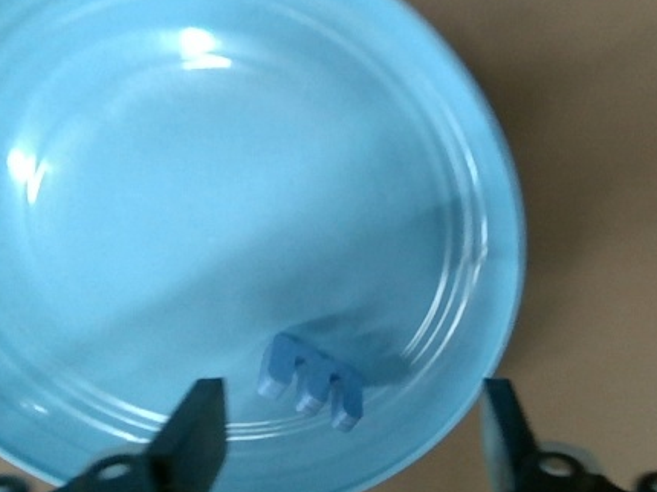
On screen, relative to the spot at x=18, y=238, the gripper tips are lower.
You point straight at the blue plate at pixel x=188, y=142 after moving 5.1 centimeters to the left and 7.2 centimeters up.
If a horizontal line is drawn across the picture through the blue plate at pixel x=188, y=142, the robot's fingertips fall below it.
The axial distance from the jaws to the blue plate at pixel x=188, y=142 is 2.2 centimeters.
